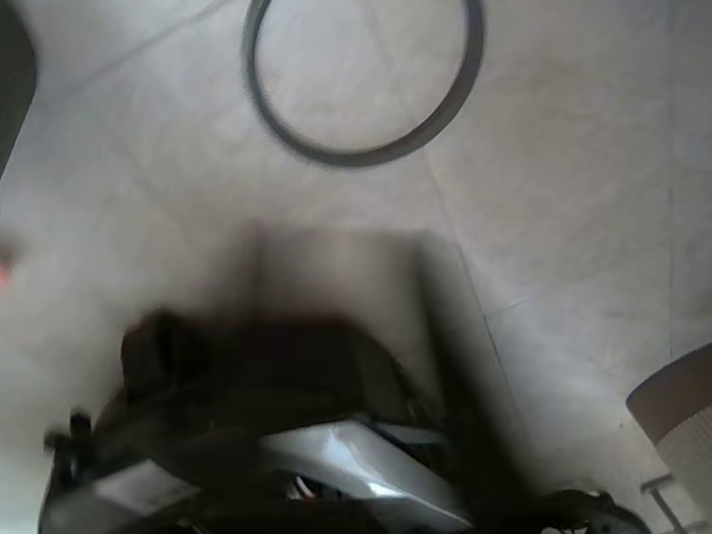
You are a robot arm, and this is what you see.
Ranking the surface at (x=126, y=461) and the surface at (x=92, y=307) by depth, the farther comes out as the surface at (x=92, y=307).
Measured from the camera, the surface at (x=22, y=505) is 919 mm away.
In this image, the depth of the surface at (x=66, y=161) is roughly 559 mm.
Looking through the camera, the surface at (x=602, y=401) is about 1117 mm away.
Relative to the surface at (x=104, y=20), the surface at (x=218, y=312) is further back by 267 mm.
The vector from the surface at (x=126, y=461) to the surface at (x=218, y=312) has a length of 255 mm.
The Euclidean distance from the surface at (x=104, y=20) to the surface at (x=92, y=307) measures 377 mm.
